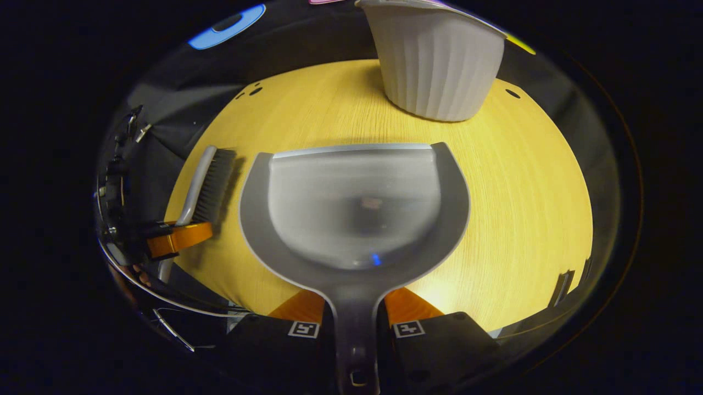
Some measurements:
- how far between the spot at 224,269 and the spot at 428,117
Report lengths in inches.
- Around 17.8 in.
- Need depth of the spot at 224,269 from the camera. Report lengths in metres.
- About 0.225 m from the camera.
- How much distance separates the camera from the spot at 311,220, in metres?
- Close to 0.182 m.
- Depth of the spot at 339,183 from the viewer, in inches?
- 7.5 in, roughly.
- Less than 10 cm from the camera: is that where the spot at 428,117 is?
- no
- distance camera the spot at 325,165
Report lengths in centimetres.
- About 19.3 cm.
